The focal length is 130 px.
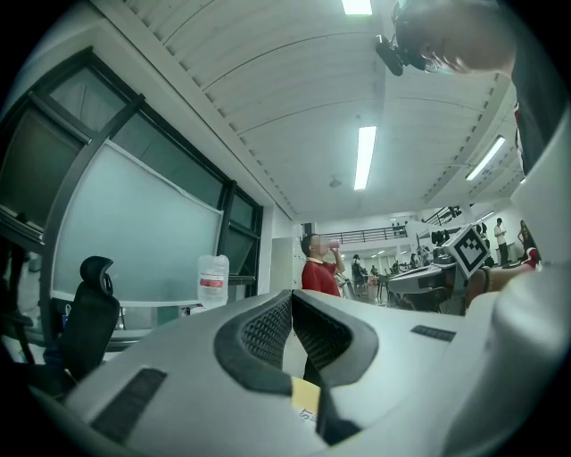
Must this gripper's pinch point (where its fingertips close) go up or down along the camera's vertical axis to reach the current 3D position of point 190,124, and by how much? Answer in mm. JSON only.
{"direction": "up", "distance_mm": 1155}

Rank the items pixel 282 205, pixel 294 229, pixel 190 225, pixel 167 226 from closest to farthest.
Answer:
pixel 167 226 → pixel 190 225 → pixel 282 205 → pixel 294 229

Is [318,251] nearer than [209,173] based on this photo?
Yes

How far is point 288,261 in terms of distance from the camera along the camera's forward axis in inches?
89.97

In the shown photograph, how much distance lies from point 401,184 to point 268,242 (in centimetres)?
304.8

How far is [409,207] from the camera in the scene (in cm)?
316.4

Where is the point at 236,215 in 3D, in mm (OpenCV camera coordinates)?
(-906, -185, 2325)

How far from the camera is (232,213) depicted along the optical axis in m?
2.209

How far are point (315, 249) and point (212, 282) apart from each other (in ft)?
3.014

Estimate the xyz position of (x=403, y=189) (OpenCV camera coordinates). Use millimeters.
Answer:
(2658, -829, 2466)

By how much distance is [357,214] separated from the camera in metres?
3.616

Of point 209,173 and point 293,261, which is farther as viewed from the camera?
point 293,261

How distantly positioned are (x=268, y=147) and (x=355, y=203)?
8.334 ft

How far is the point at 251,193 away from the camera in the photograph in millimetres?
2439

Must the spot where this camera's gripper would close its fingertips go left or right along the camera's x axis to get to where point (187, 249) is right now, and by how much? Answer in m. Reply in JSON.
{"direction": "left", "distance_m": 1.124}

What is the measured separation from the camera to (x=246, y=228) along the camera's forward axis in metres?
2.240

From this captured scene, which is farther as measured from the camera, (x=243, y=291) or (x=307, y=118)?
(x=243, y=291)

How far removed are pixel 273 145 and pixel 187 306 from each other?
91.58 inches

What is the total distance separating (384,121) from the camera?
123.1 centimetres

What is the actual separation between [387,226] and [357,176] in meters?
8.551

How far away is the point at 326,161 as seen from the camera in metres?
2.027

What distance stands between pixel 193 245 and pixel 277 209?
75.63 inches

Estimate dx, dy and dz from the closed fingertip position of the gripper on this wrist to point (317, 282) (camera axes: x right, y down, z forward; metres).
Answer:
(0.216, 0.374, 0.848)

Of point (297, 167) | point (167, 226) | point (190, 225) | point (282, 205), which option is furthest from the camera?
point (282, 205)

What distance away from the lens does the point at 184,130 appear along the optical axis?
111.7cm

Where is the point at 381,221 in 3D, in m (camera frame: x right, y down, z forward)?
(6.466, -0.278, 8.193)

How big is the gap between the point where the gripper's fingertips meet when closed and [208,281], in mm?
1129
